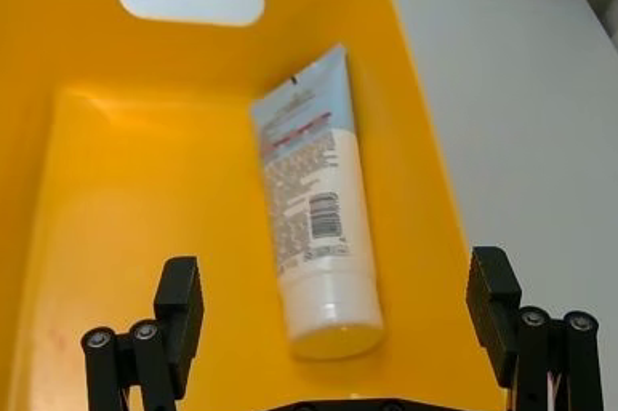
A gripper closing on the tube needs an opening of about 2.1 inches.
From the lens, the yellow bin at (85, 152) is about 14.3 inches away.
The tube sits 14.8 inches from the camera.
